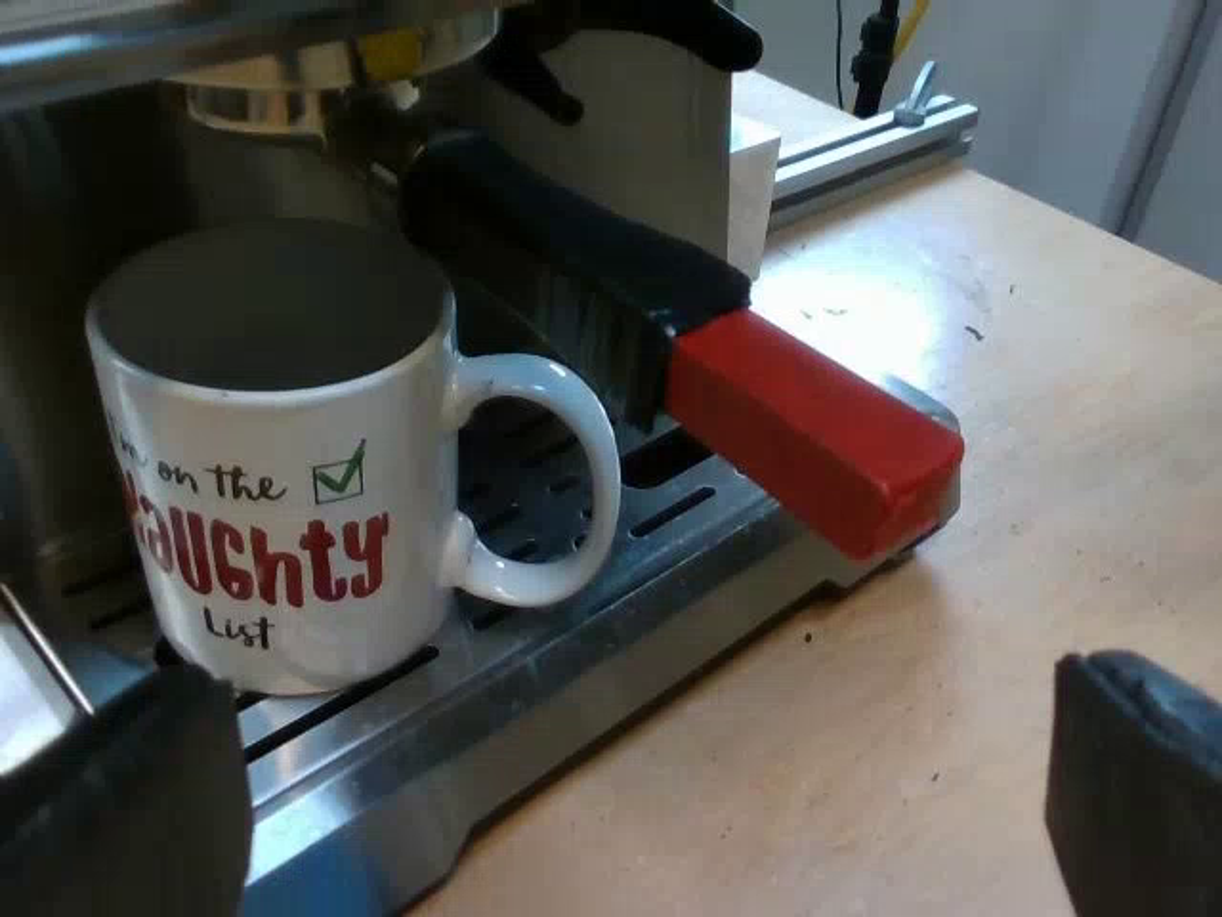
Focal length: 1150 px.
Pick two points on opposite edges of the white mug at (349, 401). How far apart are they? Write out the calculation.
Physical size ≈ 11.4 cm
Opposite edges: (298, 220), (419, 646)
Size in the image = √((419 - 298)² + (646 - 220)²) = 443 px
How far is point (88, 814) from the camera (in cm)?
9.0
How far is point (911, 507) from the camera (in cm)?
16.8
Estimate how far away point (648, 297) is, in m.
0.191
